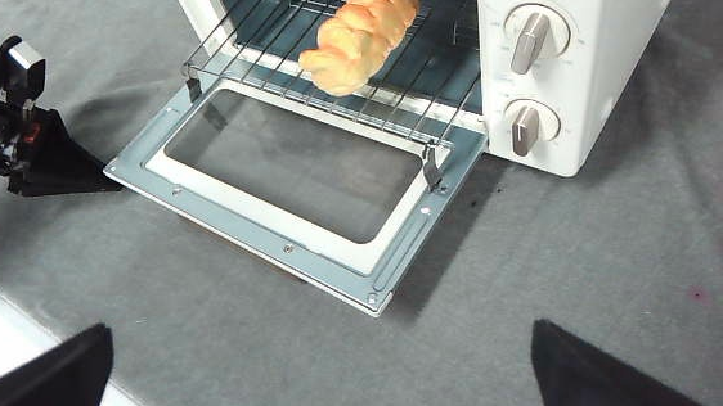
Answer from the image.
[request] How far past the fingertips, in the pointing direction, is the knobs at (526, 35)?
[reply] ~22.2 cm
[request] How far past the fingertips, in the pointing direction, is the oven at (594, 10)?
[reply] ~20.8 cm
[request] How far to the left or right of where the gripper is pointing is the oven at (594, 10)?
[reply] right: 13.9 cm
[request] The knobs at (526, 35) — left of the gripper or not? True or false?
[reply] false
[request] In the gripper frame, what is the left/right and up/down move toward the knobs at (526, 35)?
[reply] right: 11.0 cm, up: 4.2 cm
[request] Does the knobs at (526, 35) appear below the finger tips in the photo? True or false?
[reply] false
